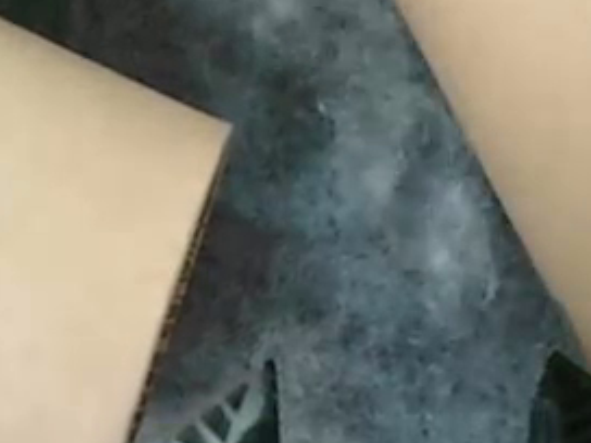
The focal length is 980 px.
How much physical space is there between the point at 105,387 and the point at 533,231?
0.169 ft

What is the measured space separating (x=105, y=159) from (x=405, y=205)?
60mm

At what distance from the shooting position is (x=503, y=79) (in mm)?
105

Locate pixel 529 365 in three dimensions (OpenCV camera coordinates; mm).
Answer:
(36, 22, 149)

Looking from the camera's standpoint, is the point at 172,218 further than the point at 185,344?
No

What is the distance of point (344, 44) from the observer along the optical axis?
15.5cm

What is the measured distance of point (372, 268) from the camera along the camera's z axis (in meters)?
0.15

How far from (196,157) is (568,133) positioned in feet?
0.13

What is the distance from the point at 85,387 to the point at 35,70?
0.112ft

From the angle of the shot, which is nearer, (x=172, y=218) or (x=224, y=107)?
(x=172, y=218)

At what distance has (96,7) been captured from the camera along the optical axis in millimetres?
158

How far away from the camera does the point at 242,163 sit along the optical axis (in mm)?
155

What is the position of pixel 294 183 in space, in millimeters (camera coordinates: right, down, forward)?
(0, -6, 154)

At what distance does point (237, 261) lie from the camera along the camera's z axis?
0.504ft

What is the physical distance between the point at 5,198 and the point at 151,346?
0.02 m

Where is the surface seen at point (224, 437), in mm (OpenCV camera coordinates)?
(-8, 25, 115)

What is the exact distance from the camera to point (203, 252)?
15.4 centimetres

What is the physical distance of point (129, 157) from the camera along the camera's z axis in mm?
107

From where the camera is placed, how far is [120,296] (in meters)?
0.10

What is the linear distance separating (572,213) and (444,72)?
0.02 m
